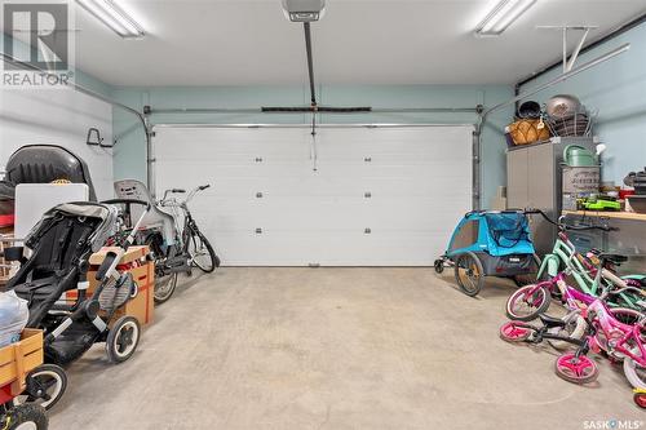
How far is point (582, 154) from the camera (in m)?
3.62
